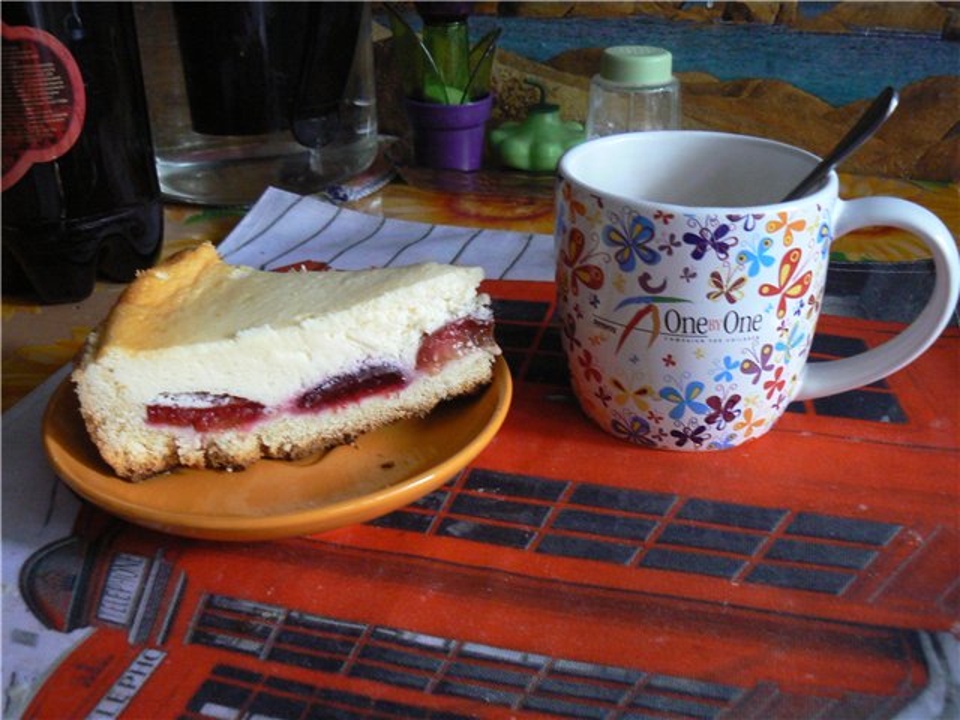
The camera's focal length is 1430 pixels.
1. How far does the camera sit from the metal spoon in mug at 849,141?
That's 17.3 in.
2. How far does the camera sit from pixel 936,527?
That's 17.1 in.
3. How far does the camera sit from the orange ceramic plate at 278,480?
That's 17.5 in.
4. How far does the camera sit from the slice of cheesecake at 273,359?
That's 17.7 in.
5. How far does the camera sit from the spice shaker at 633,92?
That's 26.4 in.
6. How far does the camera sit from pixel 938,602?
That's 16.1 in.
